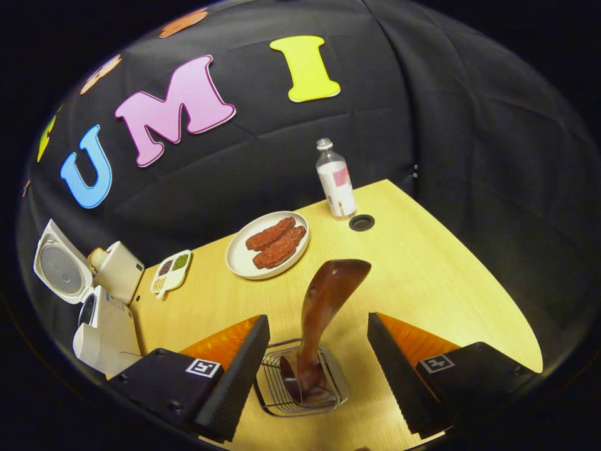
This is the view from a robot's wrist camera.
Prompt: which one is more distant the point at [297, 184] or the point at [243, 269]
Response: point at [297, 184]

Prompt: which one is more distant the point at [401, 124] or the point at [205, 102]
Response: point at [401, 124]

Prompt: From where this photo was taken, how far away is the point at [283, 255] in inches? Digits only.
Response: 14.7

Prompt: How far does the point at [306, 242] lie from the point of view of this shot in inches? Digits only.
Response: 14.7

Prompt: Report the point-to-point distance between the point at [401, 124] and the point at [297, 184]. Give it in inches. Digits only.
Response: 17.9

